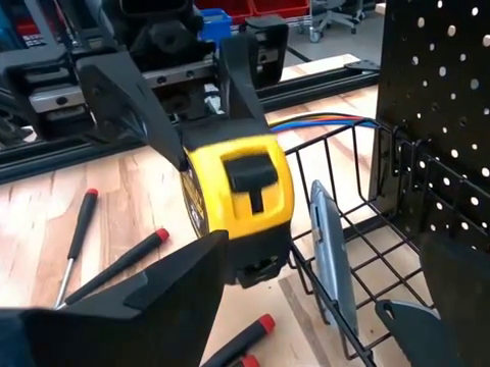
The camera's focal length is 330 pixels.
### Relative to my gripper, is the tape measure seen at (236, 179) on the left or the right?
Left.

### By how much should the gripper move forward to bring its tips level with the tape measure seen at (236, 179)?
~2.2 inches.

